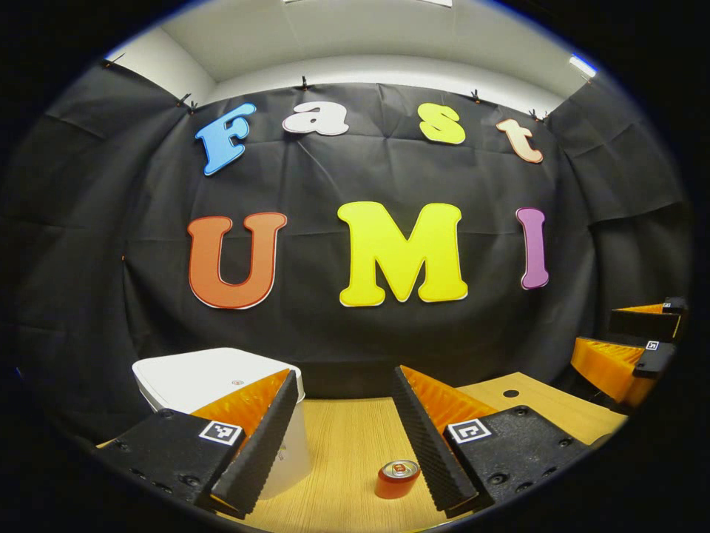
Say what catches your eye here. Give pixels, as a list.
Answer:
- can (397, 479)
- small white bin (211, 377)

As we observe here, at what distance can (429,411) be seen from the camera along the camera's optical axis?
8.4 cm

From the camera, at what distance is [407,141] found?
0.68 metres

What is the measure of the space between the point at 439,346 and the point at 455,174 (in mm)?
605

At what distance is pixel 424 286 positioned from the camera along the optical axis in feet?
1.99

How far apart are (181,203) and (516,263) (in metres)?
1.11

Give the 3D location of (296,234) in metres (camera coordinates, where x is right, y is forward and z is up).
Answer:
(-0.157, 0.614, 0.098)

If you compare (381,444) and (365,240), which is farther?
(365,240)

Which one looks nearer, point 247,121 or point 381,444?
point 381,444

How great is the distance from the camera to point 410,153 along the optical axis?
66.9 centimetres

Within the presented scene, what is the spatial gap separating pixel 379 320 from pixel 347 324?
0.08 metres

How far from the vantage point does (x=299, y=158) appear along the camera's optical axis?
657mm

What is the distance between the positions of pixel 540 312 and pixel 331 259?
0.74m

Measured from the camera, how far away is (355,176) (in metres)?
0.65

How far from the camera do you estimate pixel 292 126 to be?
0.67 m

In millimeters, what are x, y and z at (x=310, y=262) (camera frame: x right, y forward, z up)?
(-114, 602, 12)

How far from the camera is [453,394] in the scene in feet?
0.32
